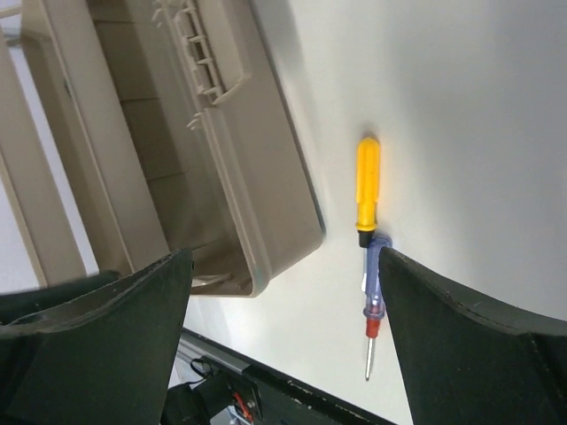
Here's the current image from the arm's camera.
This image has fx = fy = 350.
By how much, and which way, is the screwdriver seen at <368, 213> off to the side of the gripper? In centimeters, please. 7.3 centimeters right
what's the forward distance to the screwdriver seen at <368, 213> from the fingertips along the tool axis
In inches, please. About 4.5 inches
